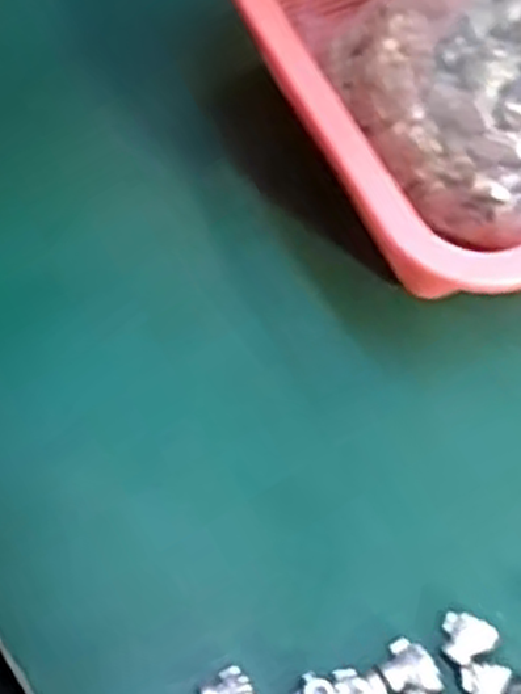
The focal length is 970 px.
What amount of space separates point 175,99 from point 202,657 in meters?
0.233

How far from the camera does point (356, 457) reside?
1.189 feet

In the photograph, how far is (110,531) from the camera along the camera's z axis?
34.3cm

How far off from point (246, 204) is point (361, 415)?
10.4cm

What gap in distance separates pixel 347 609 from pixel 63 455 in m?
0.114

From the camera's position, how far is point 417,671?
1.070 feet

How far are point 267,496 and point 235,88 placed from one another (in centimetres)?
18.3

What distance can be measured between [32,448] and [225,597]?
8.8cm

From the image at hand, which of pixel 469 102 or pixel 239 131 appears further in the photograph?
pixel 239 131

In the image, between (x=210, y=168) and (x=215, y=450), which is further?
(x=210, y=168)

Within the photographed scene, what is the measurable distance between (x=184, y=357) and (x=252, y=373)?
0.027 meters

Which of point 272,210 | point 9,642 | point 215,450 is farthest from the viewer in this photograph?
point 272,210

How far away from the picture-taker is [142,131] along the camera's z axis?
41.4cm

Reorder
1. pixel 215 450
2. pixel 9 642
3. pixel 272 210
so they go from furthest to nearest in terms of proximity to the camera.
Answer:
pixel 272 210
pixel 215 450
pixel 9 642

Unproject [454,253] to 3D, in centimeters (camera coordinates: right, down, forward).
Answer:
(6.3, -3.1, 32.0)

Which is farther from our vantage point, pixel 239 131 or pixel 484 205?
pixel 239 131

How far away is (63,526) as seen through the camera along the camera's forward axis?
341 millimetres

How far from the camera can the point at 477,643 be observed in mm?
332

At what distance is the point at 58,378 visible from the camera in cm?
36.6

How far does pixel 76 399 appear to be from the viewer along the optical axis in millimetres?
364

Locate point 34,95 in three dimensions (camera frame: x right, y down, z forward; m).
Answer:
(-0.096, -0.107, 0.407)

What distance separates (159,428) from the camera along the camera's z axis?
36.3 cm

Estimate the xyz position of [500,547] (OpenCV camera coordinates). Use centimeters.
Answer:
(8.5, 7.1, 35.4)
